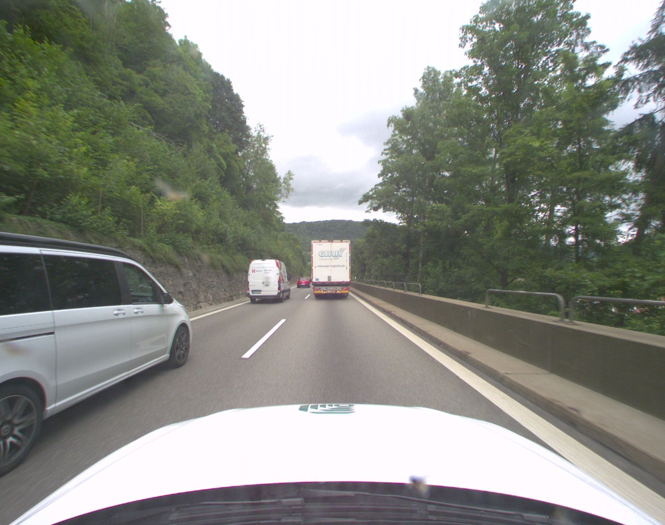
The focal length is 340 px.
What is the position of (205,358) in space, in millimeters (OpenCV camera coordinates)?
(-2447, 1815, 6334)

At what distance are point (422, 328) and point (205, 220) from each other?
14.4 metres

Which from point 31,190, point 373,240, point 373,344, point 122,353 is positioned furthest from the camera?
point 373,240

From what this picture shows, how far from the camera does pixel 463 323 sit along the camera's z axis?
7.92 meters

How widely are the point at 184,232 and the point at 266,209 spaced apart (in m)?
47.5

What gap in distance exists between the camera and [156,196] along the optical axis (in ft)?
55.8

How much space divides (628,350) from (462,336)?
4130 millimetres

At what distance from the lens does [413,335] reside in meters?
8.55

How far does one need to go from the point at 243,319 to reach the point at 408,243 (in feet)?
103

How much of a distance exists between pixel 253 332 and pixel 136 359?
490 cm

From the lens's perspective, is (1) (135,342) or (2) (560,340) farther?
(2) (560,340)

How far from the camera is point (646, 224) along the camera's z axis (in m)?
14.2

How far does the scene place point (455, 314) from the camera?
846 cm

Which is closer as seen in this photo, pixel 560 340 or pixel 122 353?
pixel 122 353

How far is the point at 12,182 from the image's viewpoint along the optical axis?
7879 millimetres

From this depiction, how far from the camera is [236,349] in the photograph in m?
6.95

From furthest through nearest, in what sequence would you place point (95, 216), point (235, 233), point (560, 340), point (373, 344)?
1. point (235, 233)
2. point (95, 216)
3. point (373, 344)
4. point (560, 340)

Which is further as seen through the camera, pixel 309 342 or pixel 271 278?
pixel 271 278

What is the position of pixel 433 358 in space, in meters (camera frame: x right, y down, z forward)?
(1.82, 1.73, 6.18)

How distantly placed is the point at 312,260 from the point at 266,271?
12.7ft

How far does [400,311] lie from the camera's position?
13.3 meters

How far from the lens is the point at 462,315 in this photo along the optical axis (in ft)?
26.3

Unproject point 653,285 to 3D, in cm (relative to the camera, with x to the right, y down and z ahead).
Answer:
(972, 71, 1059)
